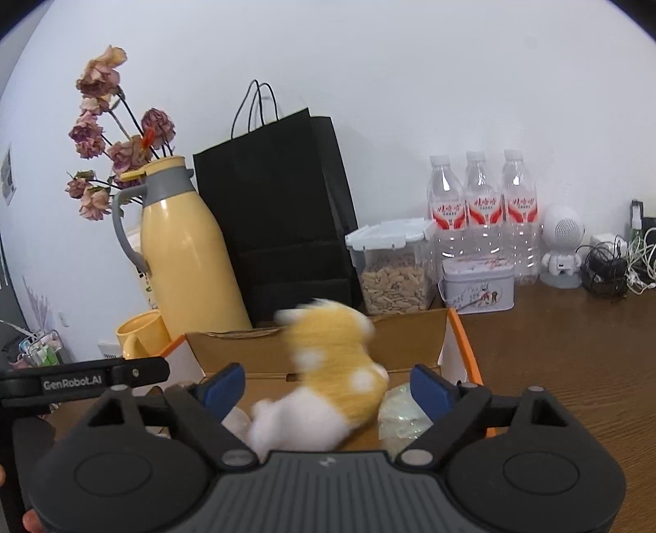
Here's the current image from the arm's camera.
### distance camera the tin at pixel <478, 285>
About 15 in.

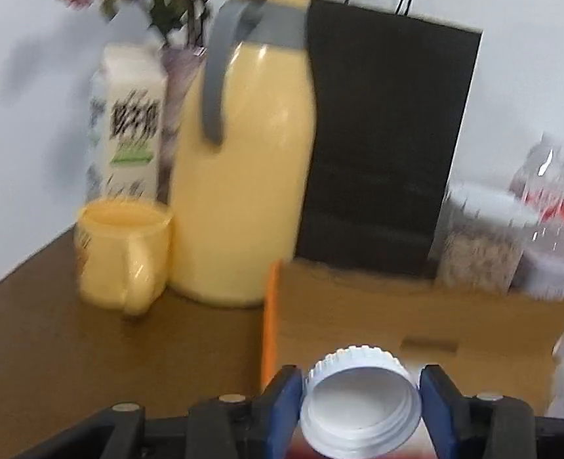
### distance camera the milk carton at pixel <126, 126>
About 21 in.

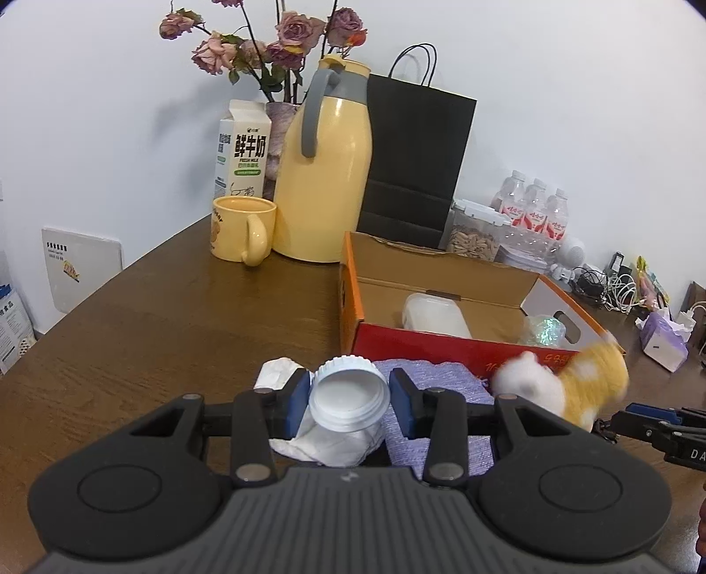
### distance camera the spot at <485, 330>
About 16 in.

